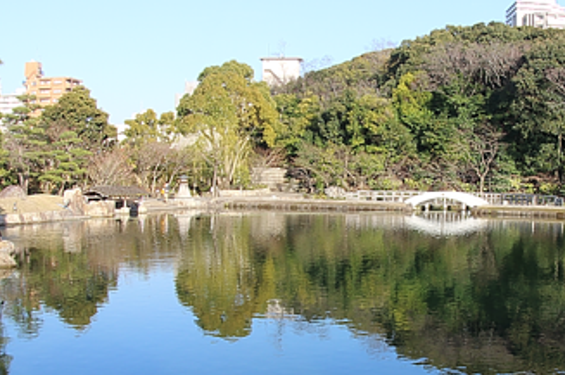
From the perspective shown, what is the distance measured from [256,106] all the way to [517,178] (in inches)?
838

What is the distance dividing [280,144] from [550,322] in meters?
48.4

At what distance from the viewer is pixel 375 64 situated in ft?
260

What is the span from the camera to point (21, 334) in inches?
569

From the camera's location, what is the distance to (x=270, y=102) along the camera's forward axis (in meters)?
63.7

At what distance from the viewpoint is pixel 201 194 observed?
5833 centimetres

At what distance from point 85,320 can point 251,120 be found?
47352mm

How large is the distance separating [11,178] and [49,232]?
559 inches

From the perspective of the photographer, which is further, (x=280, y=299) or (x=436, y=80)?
(x=436, y=80)

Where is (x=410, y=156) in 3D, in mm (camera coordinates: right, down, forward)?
(8454, -2069, 54613)

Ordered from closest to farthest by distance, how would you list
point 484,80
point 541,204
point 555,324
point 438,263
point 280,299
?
point 555,324 → point 280,299 → point 438,263 → point 541,204 → point 484,80

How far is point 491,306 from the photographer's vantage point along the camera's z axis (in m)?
16.3

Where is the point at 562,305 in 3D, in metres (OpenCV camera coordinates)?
(5.73, 2.39, 16.39)

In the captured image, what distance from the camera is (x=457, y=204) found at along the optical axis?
50.3 m

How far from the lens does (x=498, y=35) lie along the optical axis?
64.8m

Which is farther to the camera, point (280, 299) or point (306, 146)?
point (306, 146)

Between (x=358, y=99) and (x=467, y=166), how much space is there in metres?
9.11

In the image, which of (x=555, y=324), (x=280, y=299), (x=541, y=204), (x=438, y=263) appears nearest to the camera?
(x=555, y=324)

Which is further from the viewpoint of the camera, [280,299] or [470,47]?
[470,47]

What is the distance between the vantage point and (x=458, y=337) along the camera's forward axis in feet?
44.9

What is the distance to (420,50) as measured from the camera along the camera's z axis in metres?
65.7

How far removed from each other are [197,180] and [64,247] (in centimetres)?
3045

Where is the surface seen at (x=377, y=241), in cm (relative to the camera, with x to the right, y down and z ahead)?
(348, 195, 3020)
